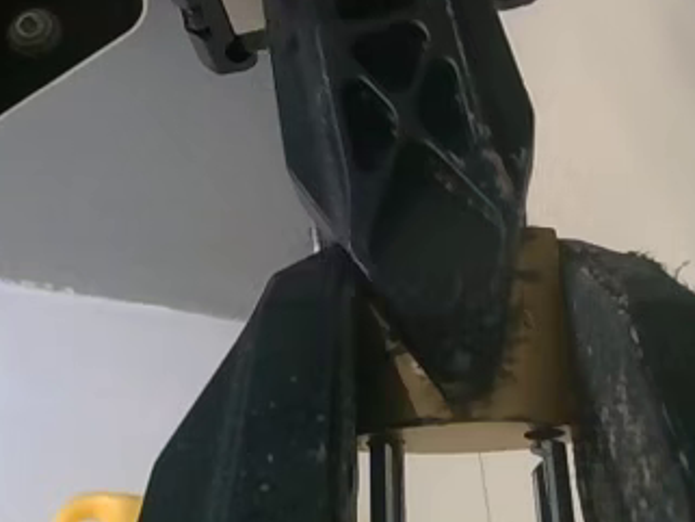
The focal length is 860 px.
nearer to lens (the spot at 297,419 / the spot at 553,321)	the spot at 297,419
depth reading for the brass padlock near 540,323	9.1 cm
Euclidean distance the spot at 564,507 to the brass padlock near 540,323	1.9 cm
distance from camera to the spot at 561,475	9.1 cm
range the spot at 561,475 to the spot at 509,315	1.8 cm
